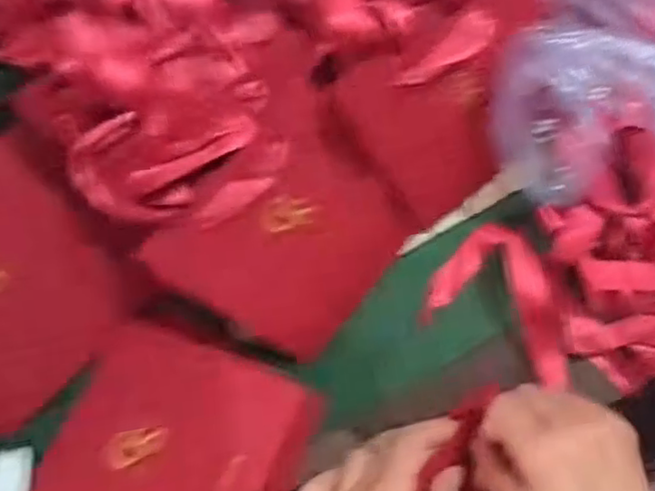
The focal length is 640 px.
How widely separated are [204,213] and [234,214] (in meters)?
0.018

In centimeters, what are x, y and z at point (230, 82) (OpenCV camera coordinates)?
(-5.2, -9.6, 39.3)

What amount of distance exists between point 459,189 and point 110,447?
10.82 inches

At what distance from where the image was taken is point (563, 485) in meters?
0.325

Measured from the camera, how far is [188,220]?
1.291 ft

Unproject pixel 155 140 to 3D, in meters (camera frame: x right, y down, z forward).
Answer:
(-0.090, -0.059, 0.384)

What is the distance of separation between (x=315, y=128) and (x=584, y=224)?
18.0 centimetres

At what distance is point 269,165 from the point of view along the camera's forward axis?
0.405 m

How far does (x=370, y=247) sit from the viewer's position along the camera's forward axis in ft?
1.471

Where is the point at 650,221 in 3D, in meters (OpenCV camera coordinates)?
(0.211, -0.016, 0.383)

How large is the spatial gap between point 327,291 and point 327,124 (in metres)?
0.118

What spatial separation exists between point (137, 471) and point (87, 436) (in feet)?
0.130

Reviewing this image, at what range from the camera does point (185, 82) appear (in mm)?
384

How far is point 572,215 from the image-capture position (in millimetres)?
389

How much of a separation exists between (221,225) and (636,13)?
0.943 ft

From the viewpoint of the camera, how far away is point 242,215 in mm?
408

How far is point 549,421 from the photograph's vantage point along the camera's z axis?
13.50 inches

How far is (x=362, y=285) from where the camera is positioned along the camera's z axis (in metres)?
0.461
